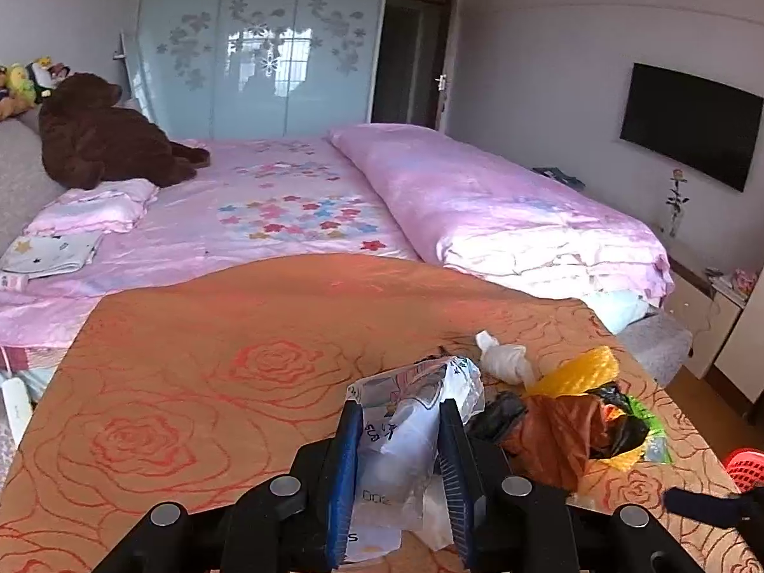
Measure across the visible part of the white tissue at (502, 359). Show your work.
True size: about 5.1 cm
Edges: (481, 351), (534, 372)
Apparent size = sqrt((534 - 481)^2 + (372 - 351)^2) = 57 px
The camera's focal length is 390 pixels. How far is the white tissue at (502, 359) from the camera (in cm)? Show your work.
Depth = focal length * true size / apparent size = 390 * 5.1 / 57 = 34.9 cm
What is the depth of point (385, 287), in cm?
46.8
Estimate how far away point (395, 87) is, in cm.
354.8
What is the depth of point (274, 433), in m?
0.257
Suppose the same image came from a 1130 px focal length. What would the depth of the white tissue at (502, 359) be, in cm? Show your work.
Depth = focal length * true size / apparent size = 1130 * 5.1 / 57 = 101.1 cm
